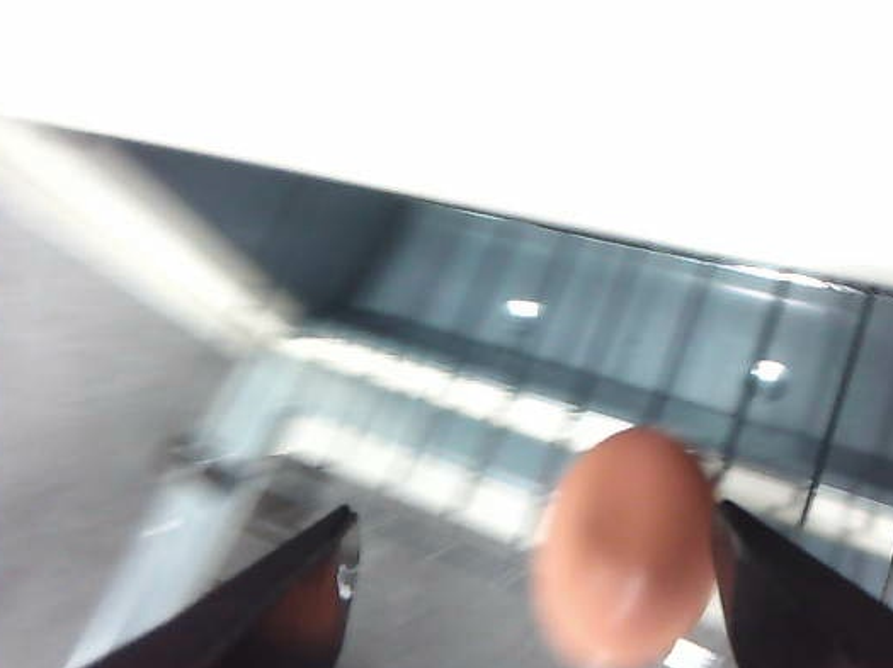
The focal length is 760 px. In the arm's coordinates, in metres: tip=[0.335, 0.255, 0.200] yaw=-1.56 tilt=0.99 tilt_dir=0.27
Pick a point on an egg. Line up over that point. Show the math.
Egg: pixel (619, 583)
Where the gripper would land: (644, 628)
Offset right in the image ≈ -0.004 m
Offset up in the image ≈ 0.010 m
Image right, in the arm's axes = (cos(yaw), sin(yaw)) = (cos(-1.56), sin(-1.56)) = (0.011, -1.000)
Image up, in the arm's axes = (-sin(yaw), cos(yaw)) = (1.000, 0.011)
Move = offset right * image right + offset up * image up = -0.004 * (0.011, -1.000) + 0.010 * (1.000, 0.011) = (0.010, 0.004) m
New position = tip + move = (0.335, 0.255) + (0.010, 0.004) = (0.345, 0.259) m
Length of the move = sqrt(0.010^2 + 0.004^2) = 0.011 m
Lined up already (within 0.02 m)? 0.011 < 0.02, so yes
